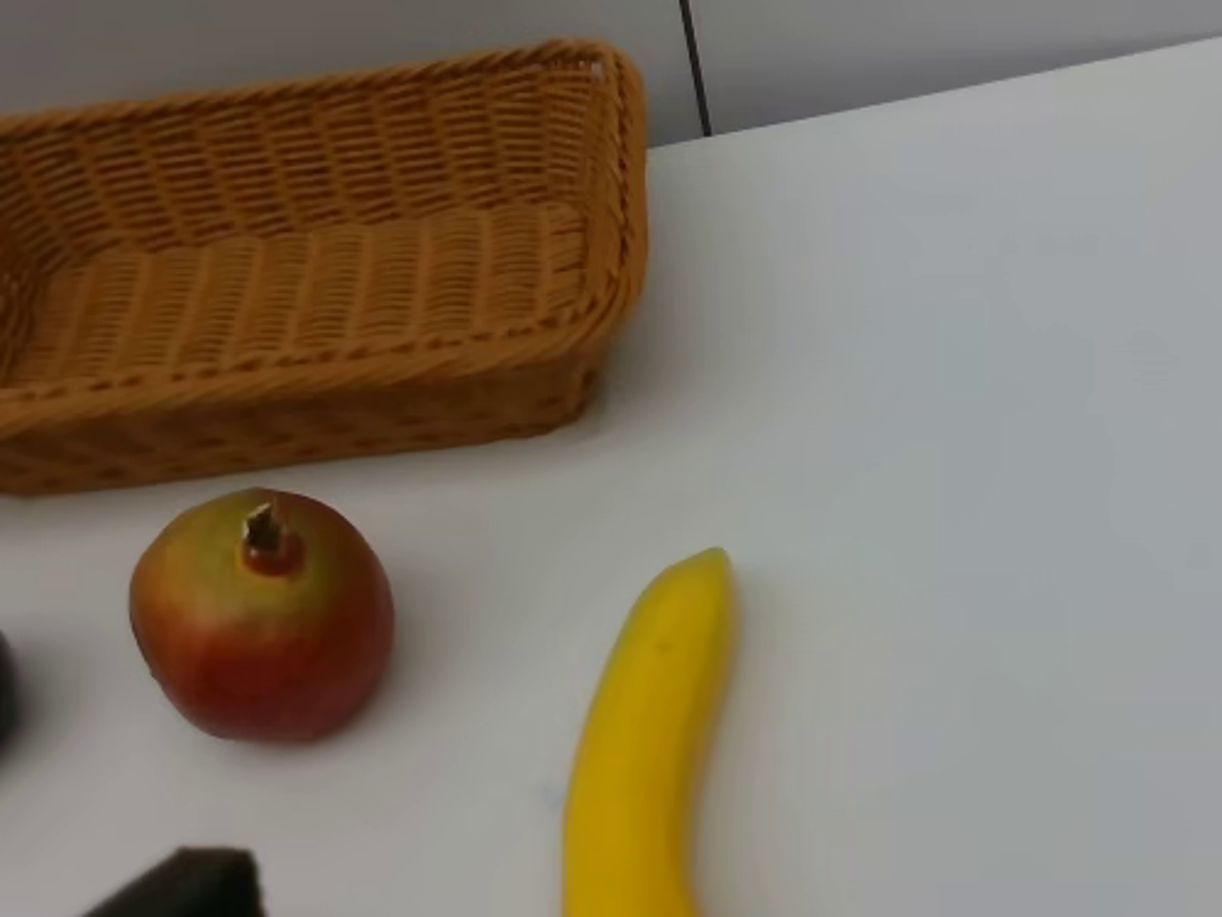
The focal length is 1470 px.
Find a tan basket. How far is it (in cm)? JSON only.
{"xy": [387, 260], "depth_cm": 62.0}
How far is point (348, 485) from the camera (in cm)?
53.3
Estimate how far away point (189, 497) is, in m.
0.537
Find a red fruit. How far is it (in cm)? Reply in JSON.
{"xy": [262, 617], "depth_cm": 41.1}
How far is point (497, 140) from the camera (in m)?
0.619
